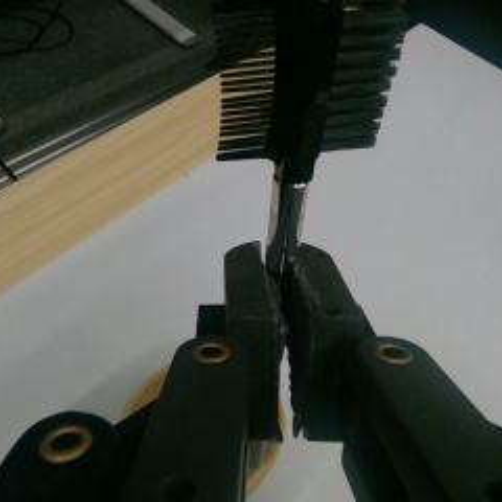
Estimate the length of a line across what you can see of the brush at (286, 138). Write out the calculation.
True size: about 2.9 cm
Edges: (220, 138), (373, 138)
Size in pixels = 373 - 220 = 153 px
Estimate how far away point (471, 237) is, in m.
0.396
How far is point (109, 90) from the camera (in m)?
1.486
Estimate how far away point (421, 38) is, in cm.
55.7
